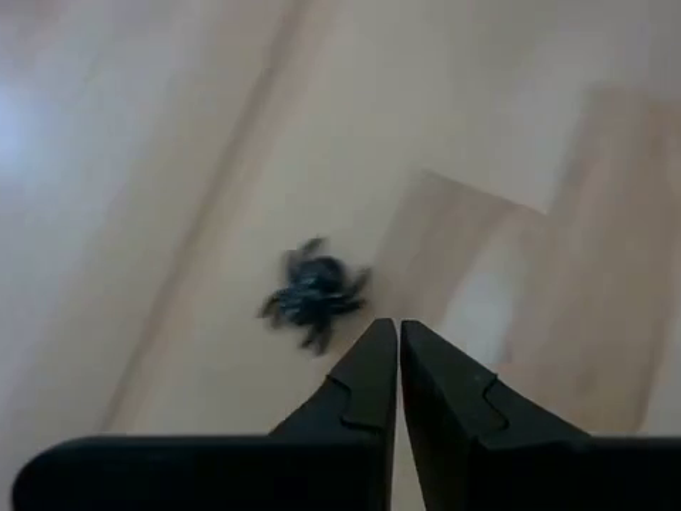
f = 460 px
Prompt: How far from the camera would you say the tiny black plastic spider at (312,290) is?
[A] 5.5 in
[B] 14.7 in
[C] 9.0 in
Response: A

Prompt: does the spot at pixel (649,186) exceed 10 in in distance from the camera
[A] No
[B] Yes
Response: A

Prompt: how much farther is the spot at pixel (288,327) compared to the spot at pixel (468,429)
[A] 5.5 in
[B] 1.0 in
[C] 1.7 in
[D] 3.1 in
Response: D

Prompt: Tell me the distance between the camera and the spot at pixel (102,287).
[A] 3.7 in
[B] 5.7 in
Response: B

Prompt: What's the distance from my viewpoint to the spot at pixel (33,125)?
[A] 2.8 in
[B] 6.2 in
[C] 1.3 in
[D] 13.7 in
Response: B

